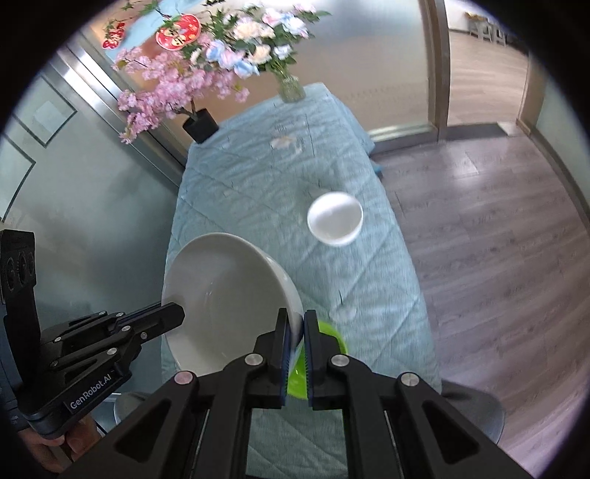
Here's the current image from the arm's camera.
- Quick one: pixel (392, 72) or pixel (457, 135), which is farther out from the camera?
- Pixel (457, 135) is further away.
- Depth reading at pixel (177, 318), in cm?
- About 14.5 cm from the camera.
- How far do you reckon pixel (165, 369) is from pixel (423, 133), in cm?
- About 146.1 cm apart.
- Which is nearest the camera out of pixel (337, 84) and pixel (409, 150)?
- That would be pixel (337, 84).
